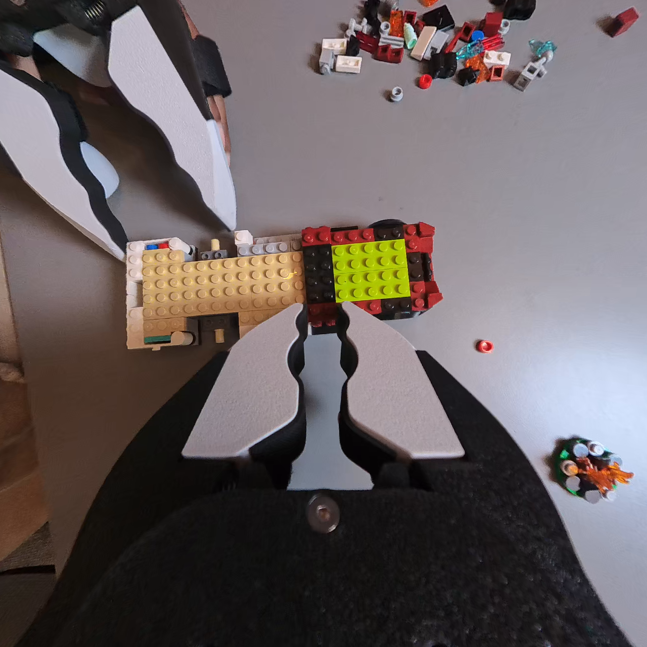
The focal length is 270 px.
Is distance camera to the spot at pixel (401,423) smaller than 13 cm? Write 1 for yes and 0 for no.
1
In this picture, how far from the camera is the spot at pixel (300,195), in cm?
Roughly 18.0 cm from the viewpoint.
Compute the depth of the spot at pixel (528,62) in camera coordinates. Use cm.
It's 17.7 cm away.
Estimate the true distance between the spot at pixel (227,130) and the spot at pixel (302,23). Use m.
Straight line: 0.096 m.
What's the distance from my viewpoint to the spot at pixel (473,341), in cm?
Estimated at 16.5 cm.
